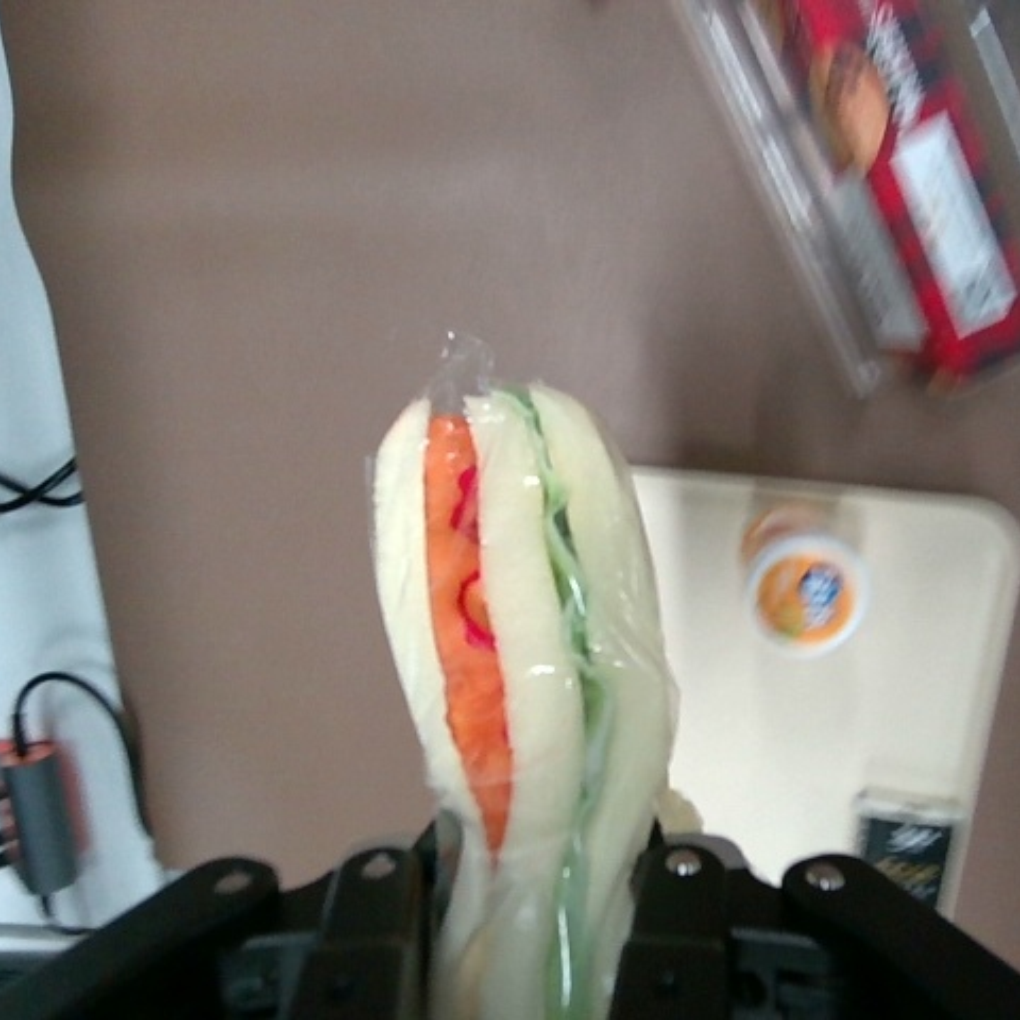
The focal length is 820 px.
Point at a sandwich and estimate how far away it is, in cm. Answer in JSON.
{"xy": [513, 564], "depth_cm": 12.2}
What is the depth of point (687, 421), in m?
0.43
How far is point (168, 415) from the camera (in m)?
0.47
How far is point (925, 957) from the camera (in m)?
0.09
